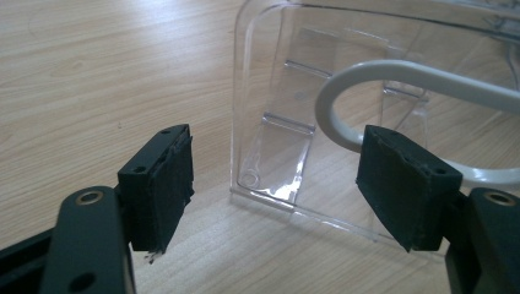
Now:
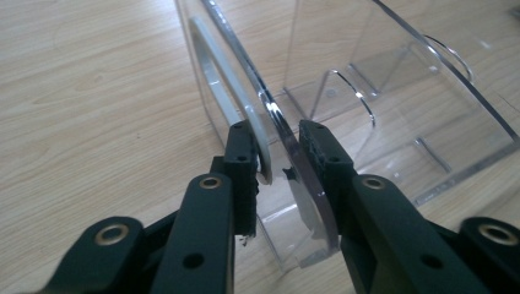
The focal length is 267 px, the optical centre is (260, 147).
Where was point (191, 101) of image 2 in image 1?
[181, 93]
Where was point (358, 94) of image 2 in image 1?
moved
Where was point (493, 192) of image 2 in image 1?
hidden
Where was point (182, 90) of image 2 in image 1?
[170, 81]
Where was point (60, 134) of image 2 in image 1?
[28, 120]
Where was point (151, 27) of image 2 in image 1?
[139, 20]
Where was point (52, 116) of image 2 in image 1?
[19, 101]
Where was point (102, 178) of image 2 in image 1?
[74, 169]
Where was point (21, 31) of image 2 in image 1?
out of view
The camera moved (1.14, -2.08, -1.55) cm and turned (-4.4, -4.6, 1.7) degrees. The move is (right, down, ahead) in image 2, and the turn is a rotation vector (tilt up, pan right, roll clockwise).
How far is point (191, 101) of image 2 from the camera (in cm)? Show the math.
In image 1: (181, 93)
Lens distortion: small
Corrected for the turn = (181, 93) rotated by (4.4, 4.6, -1.7) degrees = (201, 75)
Disparity in y = 75 - 101 = -26 px
Pixels from centre = 75 - 147 = -72 px
Depth = (focal length × move down - pixels from centre × move ahead) / disparity = (267 × (-2.08) - (-72) × (-1.55)) / (-26) = (-555.36 - 111.6) / (-26) = -666.96 / (-26) = 25.7 cm
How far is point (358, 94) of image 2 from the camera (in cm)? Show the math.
In image 1: it moved, so can't triangulate
Depth by eye ≈ 25.8 cm
